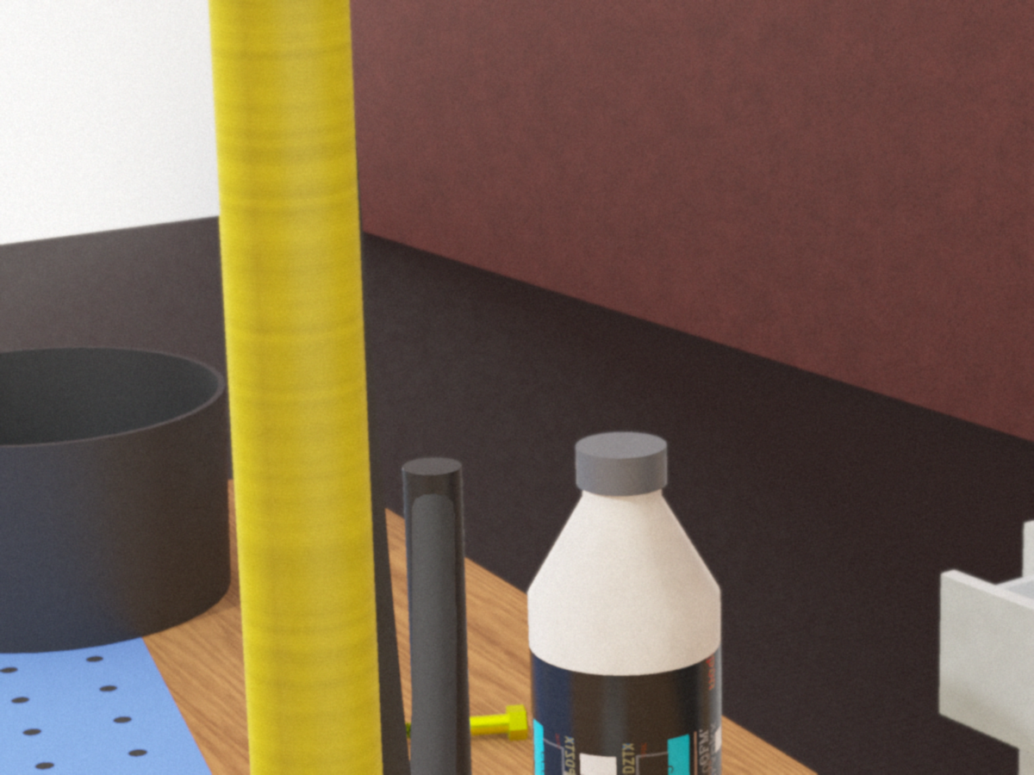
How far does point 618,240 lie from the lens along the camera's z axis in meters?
5.117

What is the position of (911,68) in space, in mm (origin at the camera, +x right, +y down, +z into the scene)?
(602, -487, 4396)

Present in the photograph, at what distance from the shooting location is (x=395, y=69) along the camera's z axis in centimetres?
564.1

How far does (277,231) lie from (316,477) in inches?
0.93

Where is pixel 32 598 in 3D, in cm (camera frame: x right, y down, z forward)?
(-21.1, 9.2, 125.1)

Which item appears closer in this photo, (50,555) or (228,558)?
(50,555)

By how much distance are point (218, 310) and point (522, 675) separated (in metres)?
4.067

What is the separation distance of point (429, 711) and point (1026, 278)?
3.673m

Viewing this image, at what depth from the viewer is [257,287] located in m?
0.263

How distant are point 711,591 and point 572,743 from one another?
0.068m

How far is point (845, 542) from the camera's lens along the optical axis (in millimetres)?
3885

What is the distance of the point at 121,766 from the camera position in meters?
1.134

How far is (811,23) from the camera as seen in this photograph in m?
4.573

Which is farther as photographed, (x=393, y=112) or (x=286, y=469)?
(x=393, y=112)

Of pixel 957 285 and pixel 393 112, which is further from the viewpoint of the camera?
pixel 393 112

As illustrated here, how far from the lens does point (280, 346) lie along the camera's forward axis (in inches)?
10.39

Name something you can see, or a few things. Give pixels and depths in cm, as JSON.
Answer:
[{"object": "bottle", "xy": [625, 629], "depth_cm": 93.4}]

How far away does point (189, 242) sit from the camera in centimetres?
579.6
